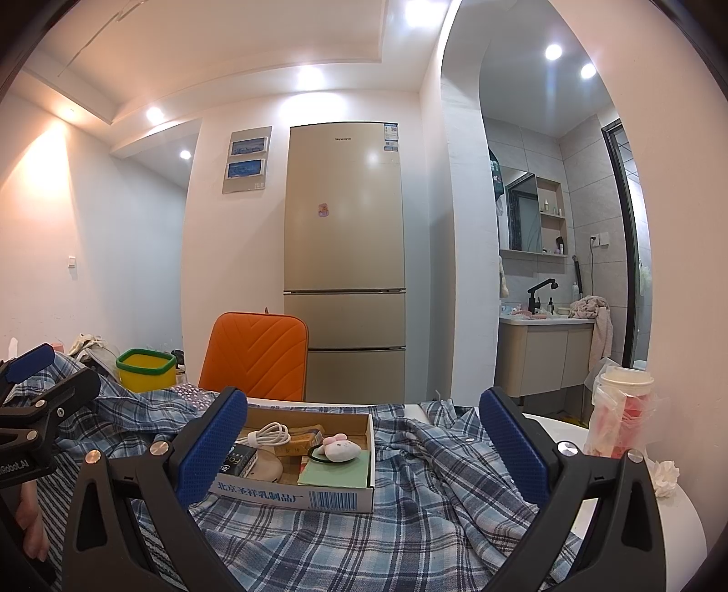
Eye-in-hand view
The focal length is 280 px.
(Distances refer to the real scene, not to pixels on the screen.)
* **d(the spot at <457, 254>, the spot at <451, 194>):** 12.4 inches
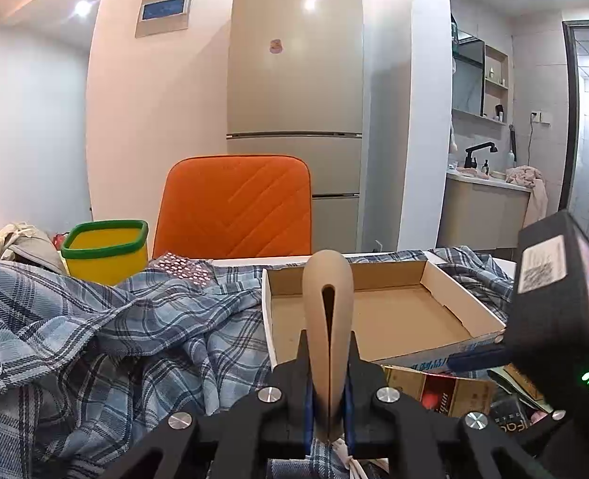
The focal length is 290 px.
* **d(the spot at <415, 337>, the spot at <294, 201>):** 13.6 inches
